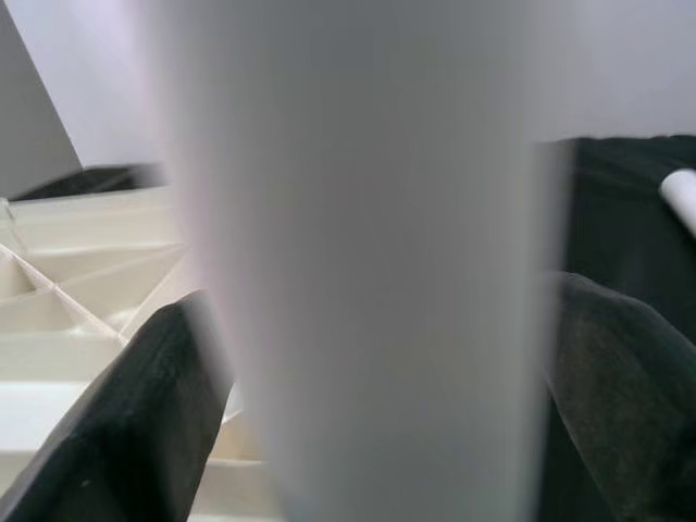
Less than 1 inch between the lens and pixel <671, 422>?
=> Nope
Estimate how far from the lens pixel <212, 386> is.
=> 3 inches
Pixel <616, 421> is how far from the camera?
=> 3 inches
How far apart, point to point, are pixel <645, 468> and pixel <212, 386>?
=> 3 inches
